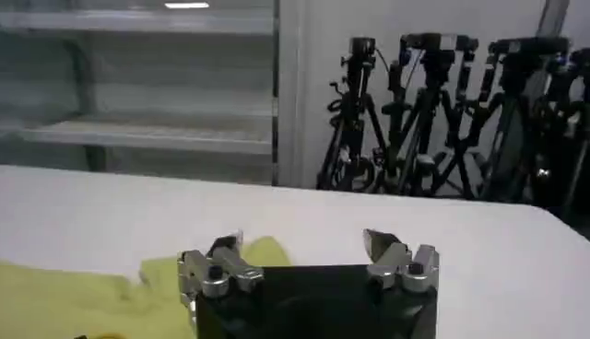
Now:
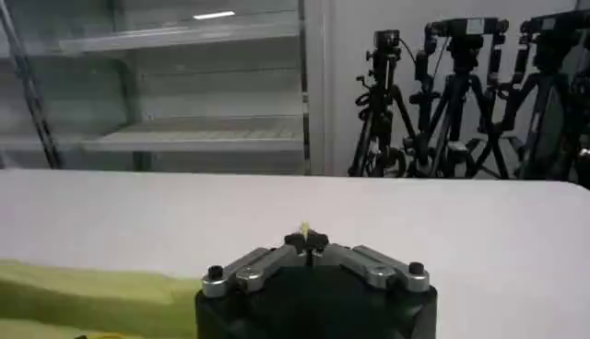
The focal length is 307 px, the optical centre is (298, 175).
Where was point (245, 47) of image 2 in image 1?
[216, 41]
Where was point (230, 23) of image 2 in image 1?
[200, 14]
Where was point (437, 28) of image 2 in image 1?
[412, 40]
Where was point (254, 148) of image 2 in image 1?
[219, 149]
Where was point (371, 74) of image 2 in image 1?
[344, 80]
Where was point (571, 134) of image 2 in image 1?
[529, 154]
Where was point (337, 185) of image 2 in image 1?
[307, 198]
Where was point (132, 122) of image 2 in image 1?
[84, 112]
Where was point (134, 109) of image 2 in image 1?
[87, 97]
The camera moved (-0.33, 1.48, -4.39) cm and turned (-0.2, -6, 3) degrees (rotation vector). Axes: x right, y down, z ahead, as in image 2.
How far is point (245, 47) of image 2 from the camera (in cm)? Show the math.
Match in image 1: (216, 41)
Lens distortion: small
Corrected for the turn = (216, 41) rotated by (0.2, 6, -3) degrees = (243, 46)
Disparity in x = 243 - 245 = -2 px, too small to triangulate
Estimated depth ~ 129.3 cm
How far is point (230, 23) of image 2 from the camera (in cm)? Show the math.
Match in image 1: (200, 14)
Lens distortion: small
Corrected for the turn = (200, 14) rotated by (0.2, 6, -3) degrees = (226, 22)
Disparity in x = 226 - 230 = -4 px, too small to triangulate
Estimated depth ~ 129.4 cm
